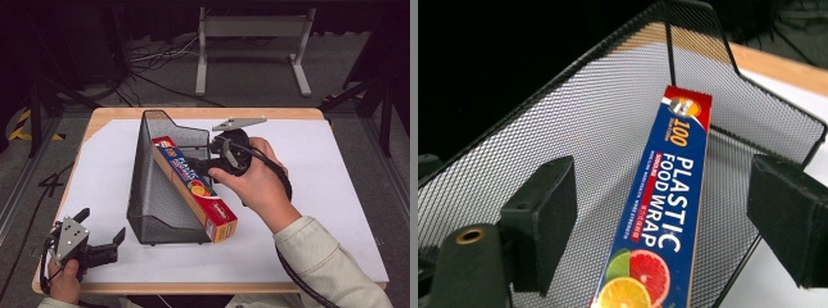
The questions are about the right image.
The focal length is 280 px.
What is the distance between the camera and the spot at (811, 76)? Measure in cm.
40.1 centimetres
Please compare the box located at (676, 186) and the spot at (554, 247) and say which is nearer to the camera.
the spot at (554, 247)
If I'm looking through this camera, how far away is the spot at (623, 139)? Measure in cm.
34.7 centimetres
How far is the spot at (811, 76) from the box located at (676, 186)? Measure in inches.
13.5 inches
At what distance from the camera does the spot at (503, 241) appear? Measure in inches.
2.7 inches
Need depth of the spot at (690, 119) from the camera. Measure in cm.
26.6 centimetres
